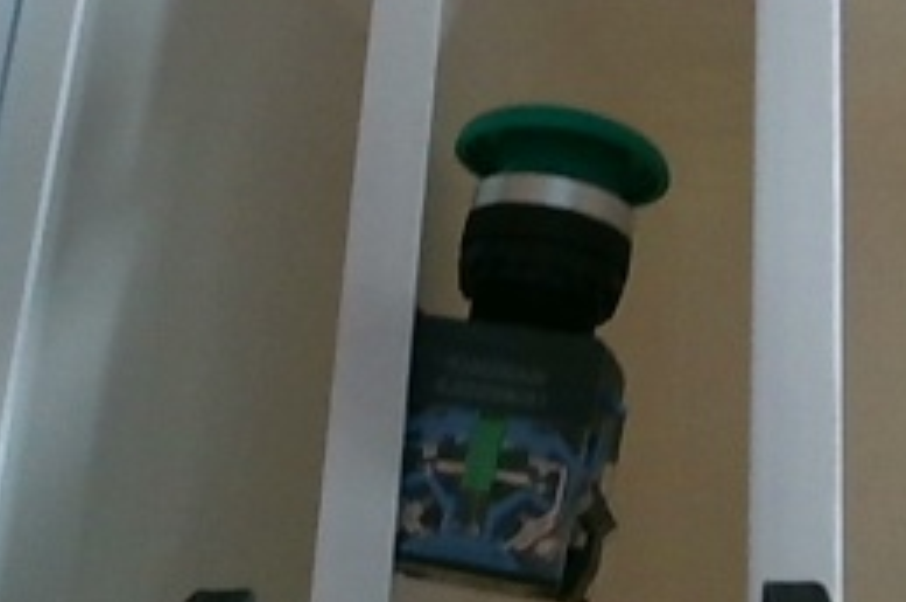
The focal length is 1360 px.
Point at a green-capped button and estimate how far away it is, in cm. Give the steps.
Pixel: (536, 334)
Endpoints: (490, 584), (564, 106)
Size in the image = √((564 - 490)² + (584 - 106)²) = 484 px
Real size ≈ 7.6 cm
Depth = focal length · real size / size in the image = 1360 · 7.6 / 484 = 21.4 cm
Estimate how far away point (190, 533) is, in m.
0.281
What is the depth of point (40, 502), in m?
0.240
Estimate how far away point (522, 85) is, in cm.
27.5
